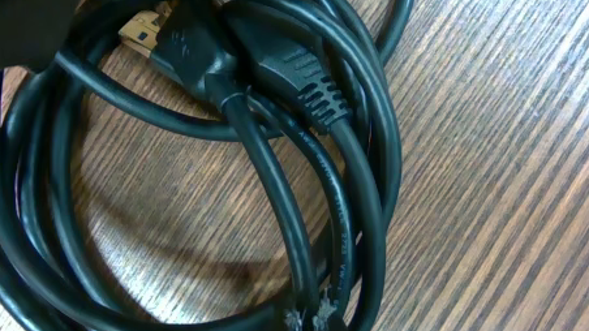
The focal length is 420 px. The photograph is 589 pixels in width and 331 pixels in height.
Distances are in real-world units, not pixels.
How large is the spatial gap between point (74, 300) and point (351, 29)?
10.1 centimetres

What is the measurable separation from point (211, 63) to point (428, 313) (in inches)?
3.64

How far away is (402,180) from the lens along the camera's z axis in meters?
0.122

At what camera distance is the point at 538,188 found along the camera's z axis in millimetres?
121

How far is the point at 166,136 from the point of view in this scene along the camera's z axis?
4.82 inches

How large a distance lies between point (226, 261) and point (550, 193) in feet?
0.319

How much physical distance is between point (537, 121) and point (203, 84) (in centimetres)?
9.5

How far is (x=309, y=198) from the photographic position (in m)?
0.122

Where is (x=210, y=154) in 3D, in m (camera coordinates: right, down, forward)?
(-0.024, -0.003, 0.122)

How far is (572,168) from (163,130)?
12.0 centimetres

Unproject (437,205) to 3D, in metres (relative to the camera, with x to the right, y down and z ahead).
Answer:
(0.042, 0.012, 0.122)

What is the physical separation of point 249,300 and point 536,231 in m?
0.087

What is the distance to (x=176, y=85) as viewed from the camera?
0.121m

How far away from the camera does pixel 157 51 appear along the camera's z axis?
4.34 inches

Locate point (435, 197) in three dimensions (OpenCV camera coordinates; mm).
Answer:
(41, 9, 122)

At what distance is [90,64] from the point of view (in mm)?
107

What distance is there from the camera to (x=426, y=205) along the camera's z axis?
122mm

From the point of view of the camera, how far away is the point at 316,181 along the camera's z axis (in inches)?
4.80
